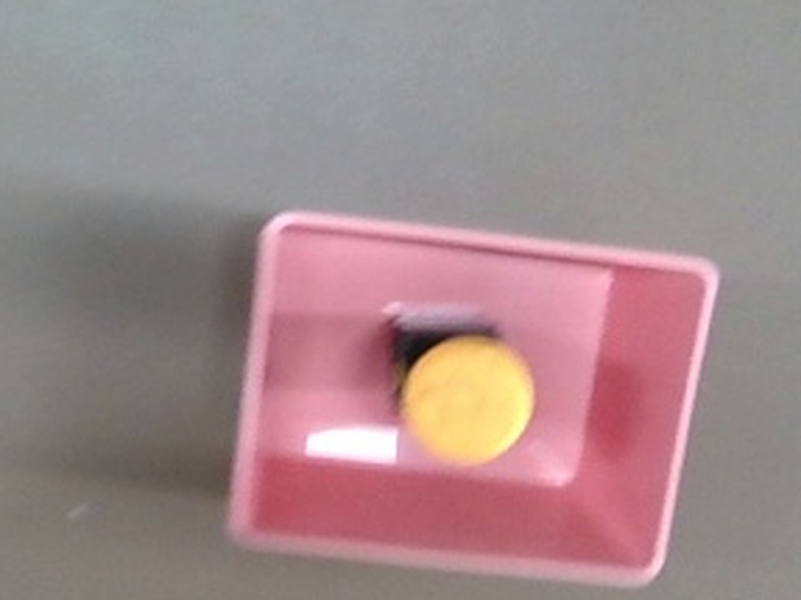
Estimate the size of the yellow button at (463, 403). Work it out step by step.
Actual size ≈ 4.1 cm
Endpoints: (422, 445), (515, 352)
Apparent size = √((515 - 422)² + (445 - 352)²) = 132 px
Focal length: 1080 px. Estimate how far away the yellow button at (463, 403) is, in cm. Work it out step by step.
Distance = focal length · actual size / apparent size = 1080 · 4.1 / 132 = 33.5 cm
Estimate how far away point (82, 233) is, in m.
0.40
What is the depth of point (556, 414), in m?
0.42
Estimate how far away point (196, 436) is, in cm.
41.9
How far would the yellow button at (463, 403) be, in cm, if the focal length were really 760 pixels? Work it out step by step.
Distance = focal length · actual size / apparent size = 760 · 4.1 / 132 = 23.6 cm
